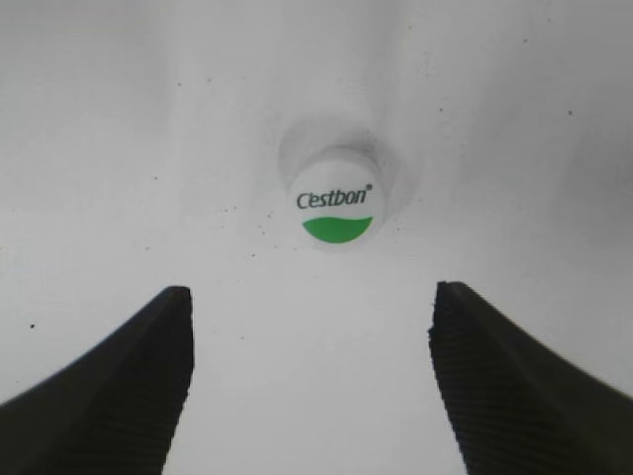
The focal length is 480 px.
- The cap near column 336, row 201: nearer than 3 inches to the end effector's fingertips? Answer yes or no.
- Yes
